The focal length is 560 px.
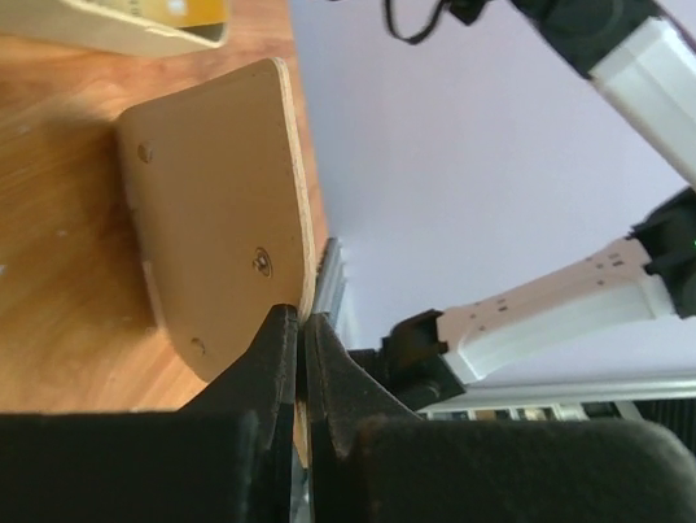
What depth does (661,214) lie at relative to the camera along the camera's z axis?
498 mm

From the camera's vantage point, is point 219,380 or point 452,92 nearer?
point 219,380

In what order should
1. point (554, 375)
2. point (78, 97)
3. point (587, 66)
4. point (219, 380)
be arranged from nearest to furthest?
1. point (219, 380)
2. point (78, 97)
3. point (587, 66)
4. point (554, 375)

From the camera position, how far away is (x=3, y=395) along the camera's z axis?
0.550 ft

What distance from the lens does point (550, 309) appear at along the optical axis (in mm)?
510

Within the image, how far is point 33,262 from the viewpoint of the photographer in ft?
0.61

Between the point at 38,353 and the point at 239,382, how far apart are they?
0.13m

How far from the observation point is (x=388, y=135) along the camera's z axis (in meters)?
0.80

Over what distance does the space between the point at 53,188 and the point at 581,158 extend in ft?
2.43

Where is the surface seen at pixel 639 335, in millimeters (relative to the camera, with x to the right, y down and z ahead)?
(443, 113, 886)

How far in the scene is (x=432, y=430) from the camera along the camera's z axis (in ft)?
0.12

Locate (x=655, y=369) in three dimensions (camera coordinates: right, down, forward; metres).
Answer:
(0.478, 0.168, 0.909)

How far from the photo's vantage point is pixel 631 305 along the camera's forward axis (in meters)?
0.49

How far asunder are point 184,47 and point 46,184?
0.333 ft

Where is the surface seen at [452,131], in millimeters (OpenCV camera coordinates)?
(145, -181, 791)

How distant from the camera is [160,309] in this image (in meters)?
0.27

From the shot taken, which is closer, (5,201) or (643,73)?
(5,201)

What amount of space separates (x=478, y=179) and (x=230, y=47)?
0.48 metres

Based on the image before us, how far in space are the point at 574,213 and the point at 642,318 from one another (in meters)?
0.36

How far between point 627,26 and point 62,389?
0.37 metres

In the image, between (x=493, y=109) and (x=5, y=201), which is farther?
(x=493, y=109)

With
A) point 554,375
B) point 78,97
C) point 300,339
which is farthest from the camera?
point 554,375

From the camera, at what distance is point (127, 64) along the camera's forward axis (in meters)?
0.27
